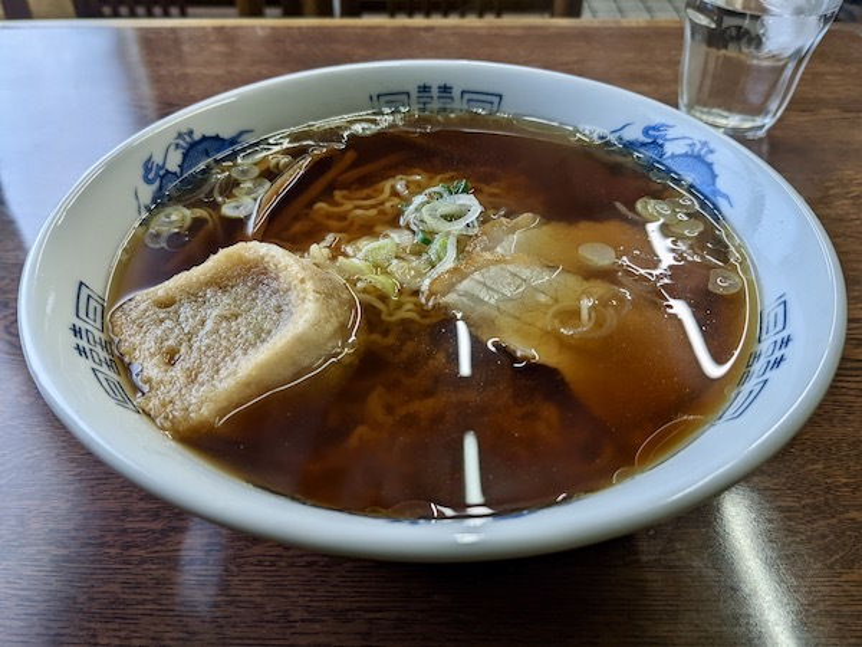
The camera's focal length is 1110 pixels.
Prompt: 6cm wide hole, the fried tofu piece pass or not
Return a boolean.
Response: True

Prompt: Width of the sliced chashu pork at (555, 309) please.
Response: 4.4cm

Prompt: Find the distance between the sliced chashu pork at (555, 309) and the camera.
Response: The camera is 30.3cm from the sliced chashu pork at (555, 309).

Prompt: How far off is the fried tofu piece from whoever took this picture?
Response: I'd say 28.2cm.

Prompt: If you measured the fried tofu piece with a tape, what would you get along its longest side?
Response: Best guess, 5.9cm.

